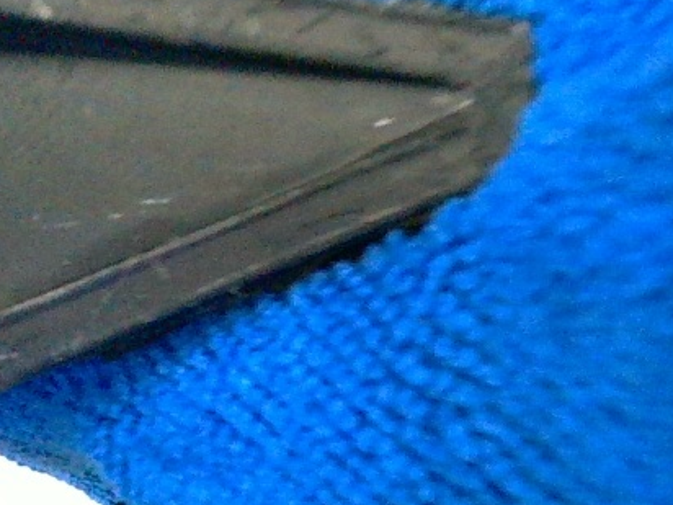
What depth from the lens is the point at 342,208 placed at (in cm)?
6.1

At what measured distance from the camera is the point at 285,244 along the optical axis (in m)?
0.061

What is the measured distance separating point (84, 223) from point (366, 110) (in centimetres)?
2.8

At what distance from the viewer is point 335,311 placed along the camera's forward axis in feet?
0.199

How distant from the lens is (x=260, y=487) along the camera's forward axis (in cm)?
6.3

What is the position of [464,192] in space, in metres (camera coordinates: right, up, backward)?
(0.012, 0.005, -0.059)

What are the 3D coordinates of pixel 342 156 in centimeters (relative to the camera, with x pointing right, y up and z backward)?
(0.1, 0.9, -6.1)

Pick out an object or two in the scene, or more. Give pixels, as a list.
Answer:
- towel (618, 401)

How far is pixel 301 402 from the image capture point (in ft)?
0.200

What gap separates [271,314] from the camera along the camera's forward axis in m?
0.063

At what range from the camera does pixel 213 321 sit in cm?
6.5

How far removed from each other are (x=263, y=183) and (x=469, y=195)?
0.75 inches

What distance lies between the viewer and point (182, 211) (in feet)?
0.206

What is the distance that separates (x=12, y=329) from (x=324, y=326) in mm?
30

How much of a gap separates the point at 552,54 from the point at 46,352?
2.15 inches
